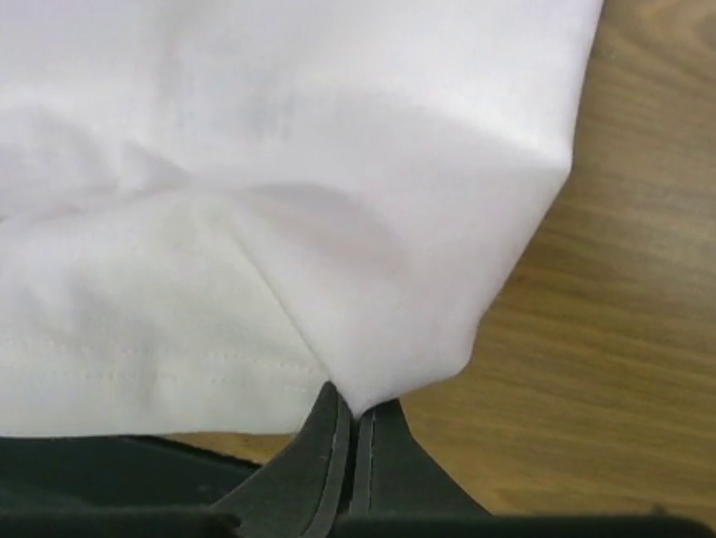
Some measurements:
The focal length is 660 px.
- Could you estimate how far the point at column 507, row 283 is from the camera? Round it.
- 21 centimeters.
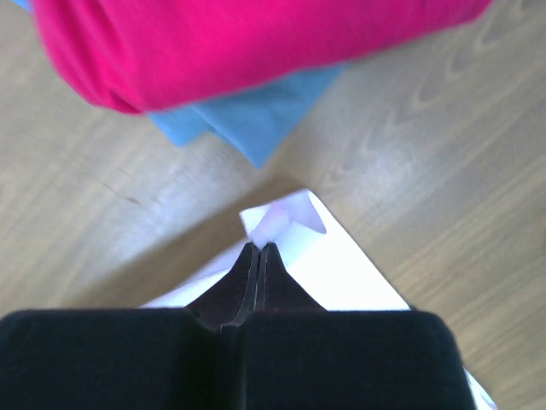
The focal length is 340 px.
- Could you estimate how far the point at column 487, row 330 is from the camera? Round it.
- 28 centimeters.
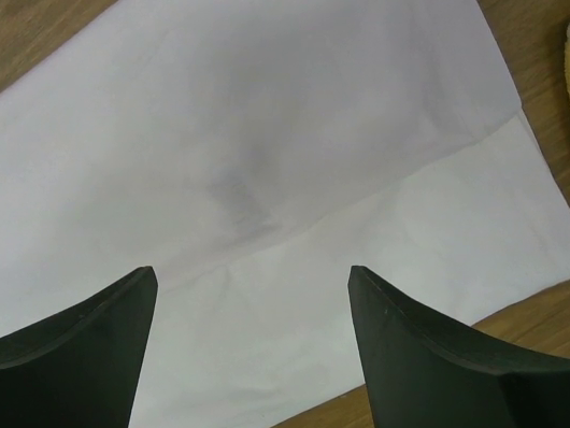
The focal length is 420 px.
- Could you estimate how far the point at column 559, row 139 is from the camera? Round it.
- 21 centimeters.
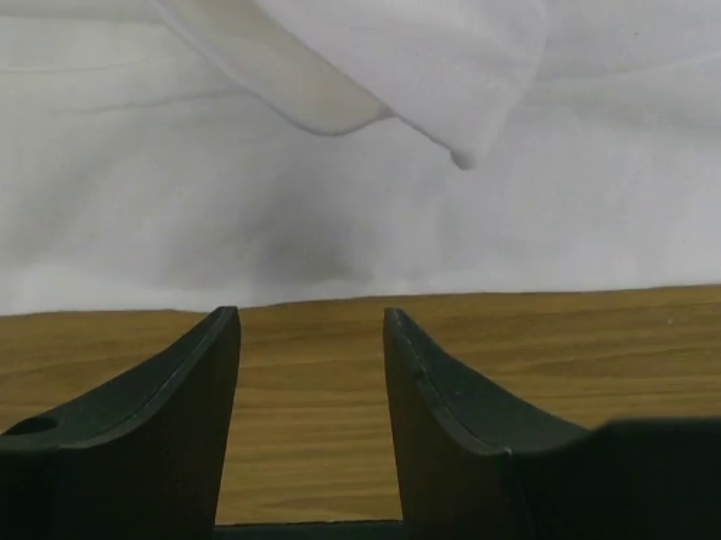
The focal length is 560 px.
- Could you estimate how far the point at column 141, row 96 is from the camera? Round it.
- 13 centimeters.
